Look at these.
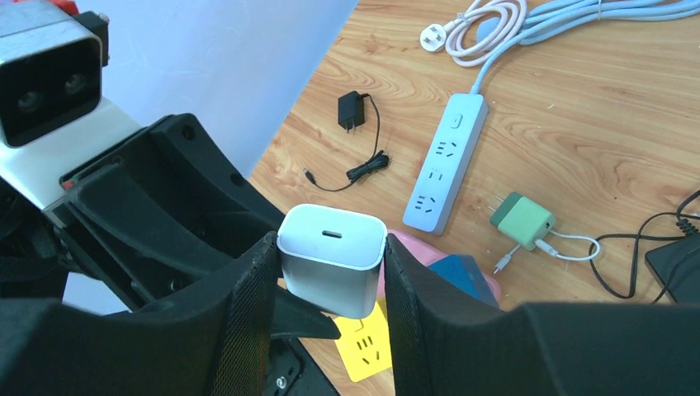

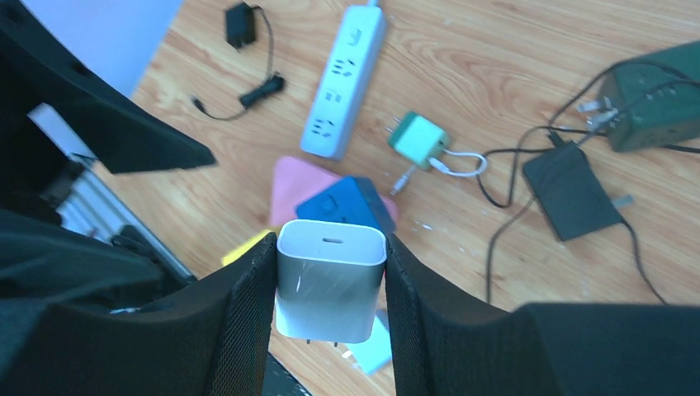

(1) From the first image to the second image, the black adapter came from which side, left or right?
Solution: left
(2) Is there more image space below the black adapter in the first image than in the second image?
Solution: yes
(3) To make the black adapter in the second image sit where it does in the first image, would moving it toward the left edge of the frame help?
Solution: yes
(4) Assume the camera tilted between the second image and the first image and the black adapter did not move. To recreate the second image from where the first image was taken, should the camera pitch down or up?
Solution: up
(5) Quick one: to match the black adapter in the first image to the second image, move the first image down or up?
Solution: down
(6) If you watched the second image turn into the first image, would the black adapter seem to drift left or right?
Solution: left
